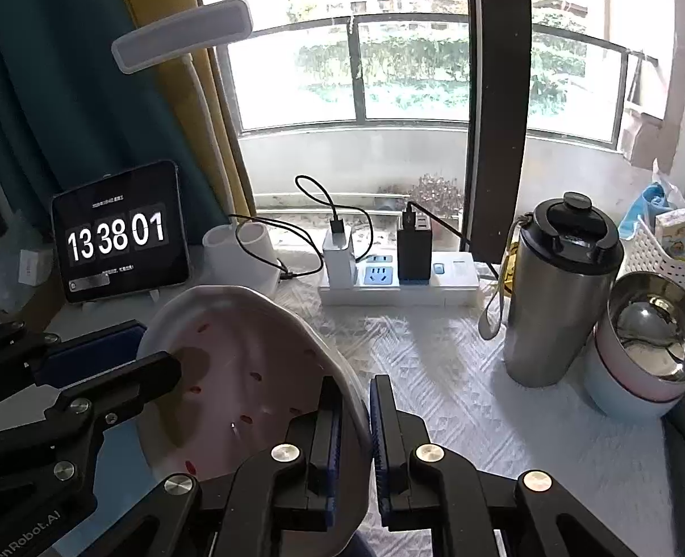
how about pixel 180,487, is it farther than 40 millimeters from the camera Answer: Yep
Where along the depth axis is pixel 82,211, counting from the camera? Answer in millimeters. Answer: 425 millimeters
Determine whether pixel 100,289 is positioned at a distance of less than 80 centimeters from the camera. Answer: Yep
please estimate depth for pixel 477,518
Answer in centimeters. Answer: 5.3 centimeters
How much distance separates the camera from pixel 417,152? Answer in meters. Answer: 1.766 meters
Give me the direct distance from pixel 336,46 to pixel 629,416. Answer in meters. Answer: 1.727 meters
